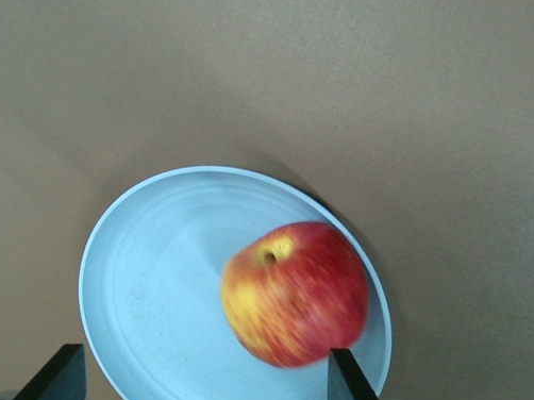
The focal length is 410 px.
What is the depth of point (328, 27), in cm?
21.5
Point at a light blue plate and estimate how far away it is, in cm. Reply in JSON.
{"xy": [155, 306], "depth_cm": 28.6}
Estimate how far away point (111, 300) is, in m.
0.29
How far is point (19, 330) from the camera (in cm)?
34.2
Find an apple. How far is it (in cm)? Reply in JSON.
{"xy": [294, 293], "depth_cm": 17.9}
